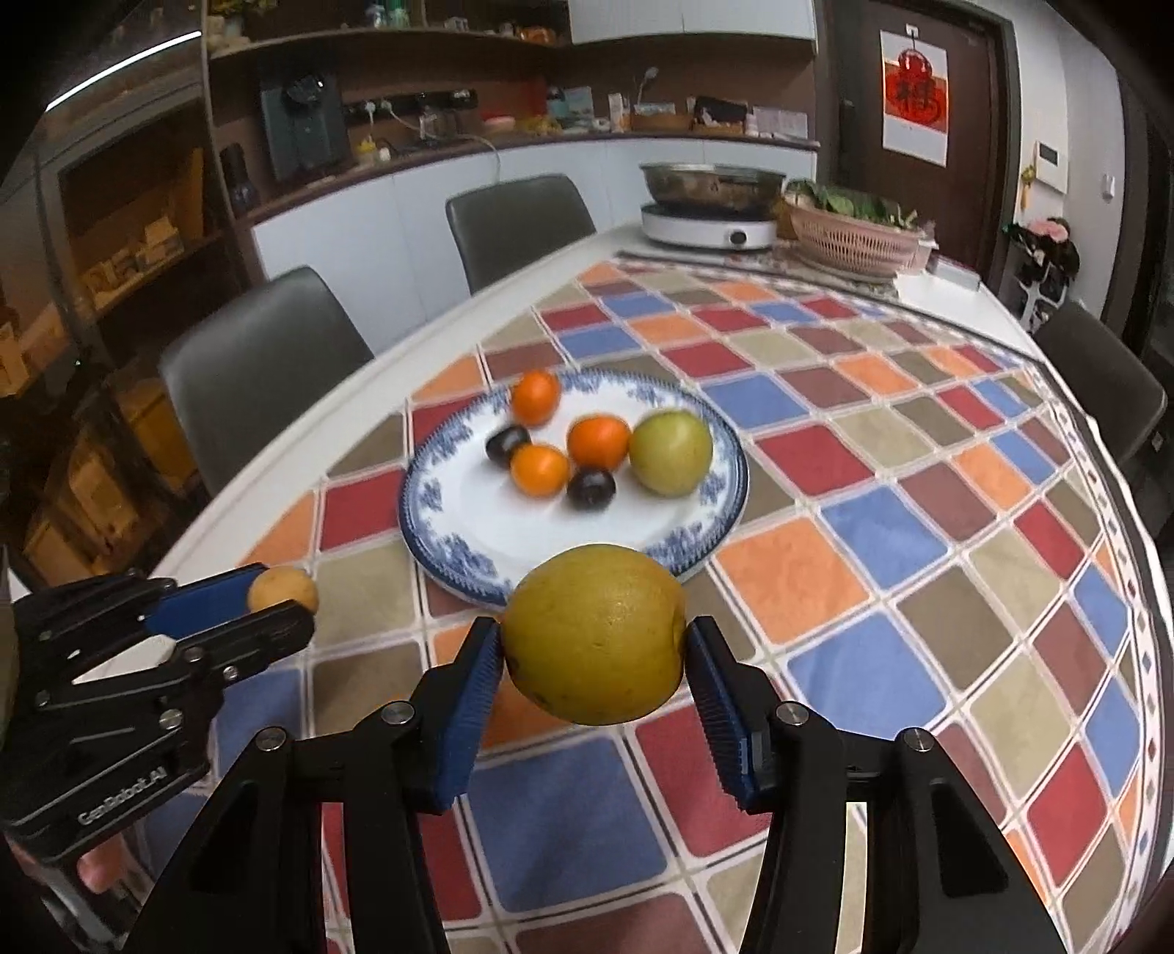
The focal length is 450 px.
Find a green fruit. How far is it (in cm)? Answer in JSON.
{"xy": [670, 452], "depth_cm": 24.2}
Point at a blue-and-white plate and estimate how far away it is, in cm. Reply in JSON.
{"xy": [470, 528], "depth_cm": 26.0}
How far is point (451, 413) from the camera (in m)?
0.36
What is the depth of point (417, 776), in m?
0.06
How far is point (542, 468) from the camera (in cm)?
26.1
